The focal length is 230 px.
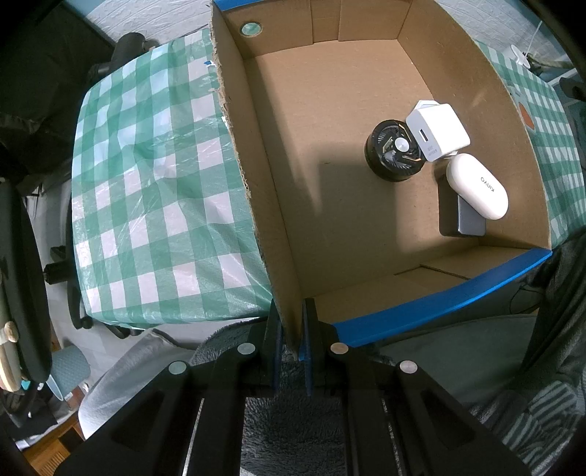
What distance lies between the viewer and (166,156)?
227 millimetres

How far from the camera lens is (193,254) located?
9.04 inches

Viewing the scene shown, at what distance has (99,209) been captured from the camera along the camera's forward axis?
0.230m

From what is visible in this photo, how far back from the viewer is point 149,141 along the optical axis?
0.740ft

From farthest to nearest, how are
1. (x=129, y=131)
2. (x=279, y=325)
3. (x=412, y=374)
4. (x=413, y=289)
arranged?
(x=129, y=131), (x=413, y=289), (x=279, y=325), (x=412, y=374)

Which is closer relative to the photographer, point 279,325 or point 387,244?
point 279,325

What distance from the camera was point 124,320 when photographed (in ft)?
0.769

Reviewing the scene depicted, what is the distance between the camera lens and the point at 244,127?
0.132 m

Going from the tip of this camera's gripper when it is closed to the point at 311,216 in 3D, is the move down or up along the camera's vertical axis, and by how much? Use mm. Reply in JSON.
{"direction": "up", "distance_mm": 63}

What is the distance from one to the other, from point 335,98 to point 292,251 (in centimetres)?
17.5

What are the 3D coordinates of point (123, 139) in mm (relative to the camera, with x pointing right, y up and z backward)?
(-235, 150, -223)

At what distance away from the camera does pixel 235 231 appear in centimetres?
22.6

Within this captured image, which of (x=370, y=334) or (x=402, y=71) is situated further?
(x=402, y=71)

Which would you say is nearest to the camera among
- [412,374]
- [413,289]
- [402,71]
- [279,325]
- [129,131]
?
[412,374]

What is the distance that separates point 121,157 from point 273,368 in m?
0.321

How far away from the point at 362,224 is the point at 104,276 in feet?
1.115

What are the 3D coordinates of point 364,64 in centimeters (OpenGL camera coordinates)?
(9.0, 22.5, -20.0)

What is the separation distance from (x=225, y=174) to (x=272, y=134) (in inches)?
2.55

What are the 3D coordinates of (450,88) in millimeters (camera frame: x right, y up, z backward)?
(180, 179, -158)

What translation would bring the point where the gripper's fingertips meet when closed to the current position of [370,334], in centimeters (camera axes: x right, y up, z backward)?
(4.1, -1.0, 2.7)

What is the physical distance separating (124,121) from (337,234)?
33.2 centimetres

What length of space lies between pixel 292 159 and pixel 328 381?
0.647 ft

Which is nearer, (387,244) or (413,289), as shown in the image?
(413,289)

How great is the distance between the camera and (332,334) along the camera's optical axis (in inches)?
3.67

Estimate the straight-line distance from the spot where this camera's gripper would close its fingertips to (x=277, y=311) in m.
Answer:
0.024

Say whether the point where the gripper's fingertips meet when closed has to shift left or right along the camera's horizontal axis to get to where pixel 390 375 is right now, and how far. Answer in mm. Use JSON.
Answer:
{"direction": "right", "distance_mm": 36}

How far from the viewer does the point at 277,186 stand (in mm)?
214
